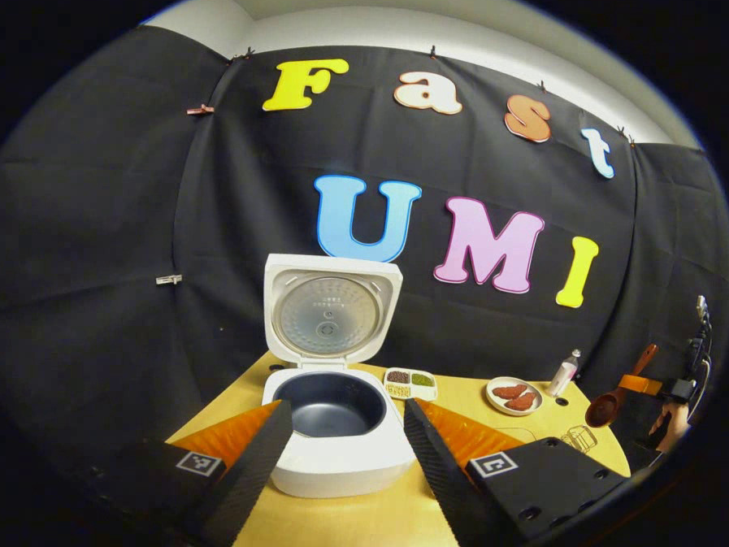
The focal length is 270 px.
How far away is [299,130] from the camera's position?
2.307ft

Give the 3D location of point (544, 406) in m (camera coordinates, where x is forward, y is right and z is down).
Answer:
(0.574, 0.585, 0.464)

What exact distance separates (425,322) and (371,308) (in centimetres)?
42.5

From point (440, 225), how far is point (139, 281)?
982mm

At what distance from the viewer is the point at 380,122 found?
2.260 ft

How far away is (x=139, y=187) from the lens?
0.53 meters

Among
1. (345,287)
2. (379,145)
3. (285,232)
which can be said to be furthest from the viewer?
(285,232)

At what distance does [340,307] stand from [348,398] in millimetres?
227

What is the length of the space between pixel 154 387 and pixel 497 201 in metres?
1.41

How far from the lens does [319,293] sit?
0.44 meters

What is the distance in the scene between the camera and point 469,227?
0.75 m

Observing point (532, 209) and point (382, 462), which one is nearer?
point (382, 462)

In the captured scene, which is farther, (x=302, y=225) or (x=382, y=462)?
(x=302, y=225)

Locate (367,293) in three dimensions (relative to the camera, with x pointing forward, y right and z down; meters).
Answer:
(0.454, 0.006, 0.040)

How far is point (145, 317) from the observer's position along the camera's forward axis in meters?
0.63

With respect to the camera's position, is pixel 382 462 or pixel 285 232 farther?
pixel 285 232

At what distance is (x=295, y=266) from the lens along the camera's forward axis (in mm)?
399

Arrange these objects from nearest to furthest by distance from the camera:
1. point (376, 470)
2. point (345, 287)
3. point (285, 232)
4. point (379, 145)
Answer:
1. point (376, 470)
2. point (345, 287)
3. point (379, 145)
4. point (285, 232)

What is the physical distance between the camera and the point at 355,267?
0.43 metres

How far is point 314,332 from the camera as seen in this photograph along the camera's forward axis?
1.551 ft

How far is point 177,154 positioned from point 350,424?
1042mm

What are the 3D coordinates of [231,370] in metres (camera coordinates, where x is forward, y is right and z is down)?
(0.885, -0.535, 0.442)

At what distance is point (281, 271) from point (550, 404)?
905mm
